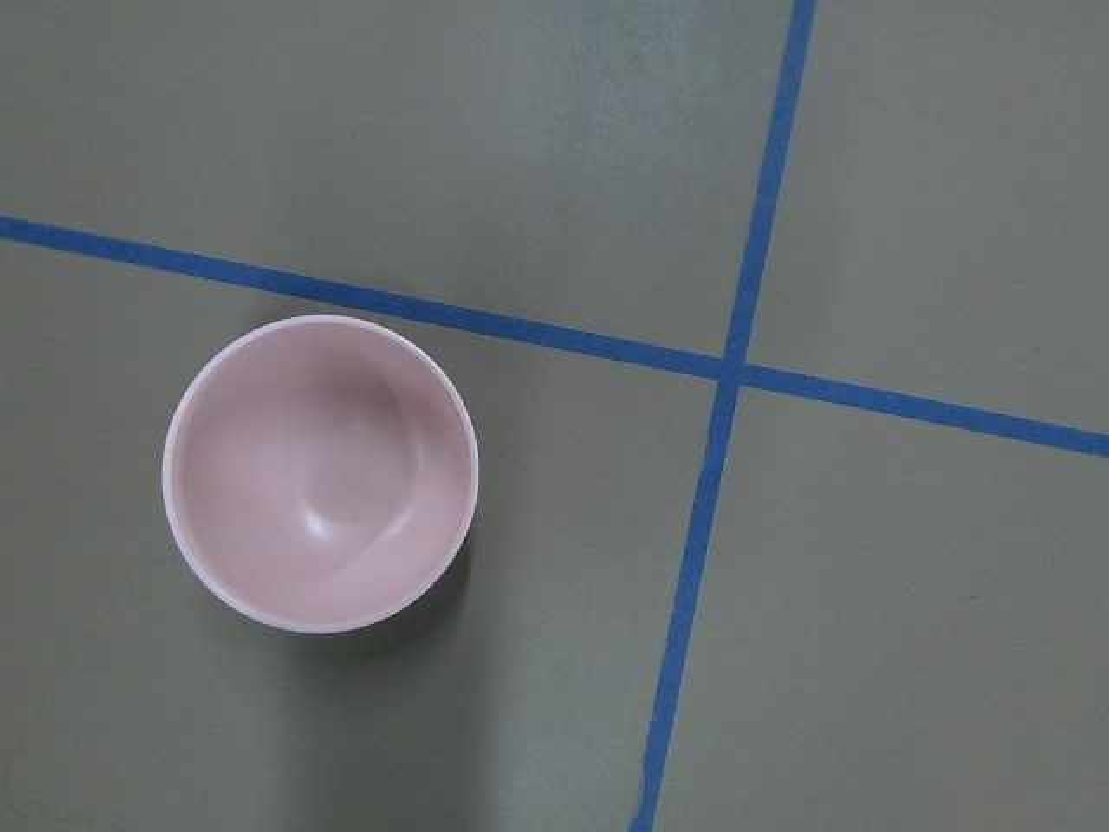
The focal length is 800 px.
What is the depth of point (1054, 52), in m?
0.37
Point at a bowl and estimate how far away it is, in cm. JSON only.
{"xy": [321, 458], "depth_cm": 36.8}
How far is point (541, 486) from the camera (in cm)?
37.1
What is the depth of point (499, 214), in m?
0.37
